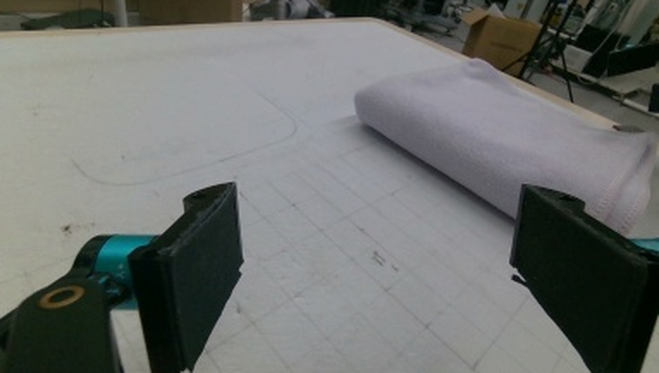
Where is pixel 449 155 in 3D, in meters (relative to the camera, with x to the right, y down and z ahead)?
(0.080, -0.021, 0.245)

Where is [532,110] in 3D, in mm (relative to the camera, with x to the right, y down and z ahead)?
(174, -65, 313)

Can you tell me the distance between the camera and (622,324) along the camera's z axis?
0.062m

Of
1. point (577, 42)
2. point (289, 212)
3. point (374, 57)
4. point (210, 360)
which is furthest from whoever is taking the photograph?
point (577, 42)

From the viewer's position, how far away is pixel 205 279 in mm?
78

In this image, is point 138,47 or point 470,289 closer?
point 470,289

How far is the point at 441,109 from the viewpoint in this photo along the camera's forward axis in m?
0.266

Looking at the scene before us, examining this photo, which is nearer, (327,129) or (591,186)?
(591,186)

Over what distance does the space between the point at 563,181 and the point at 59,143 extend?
0.963ft

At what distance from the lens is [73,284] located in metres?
0.064

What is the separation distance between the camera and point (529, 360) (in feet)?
0.523

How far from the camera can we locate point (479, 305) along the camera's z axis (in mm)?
179

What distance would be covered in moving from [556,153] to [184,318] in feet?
0.801

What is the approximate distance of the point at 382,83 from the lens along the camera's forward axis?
285mm

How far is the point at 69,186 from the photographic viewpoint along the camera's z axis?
19.4 cm

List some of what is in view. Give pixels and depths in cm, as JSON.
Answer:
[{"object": "towel", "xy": [499, 136], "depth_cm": 24.6}]

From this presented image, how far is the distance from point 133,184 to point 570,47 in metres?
3.322

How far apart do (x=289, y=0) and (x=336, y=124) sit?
2.389m
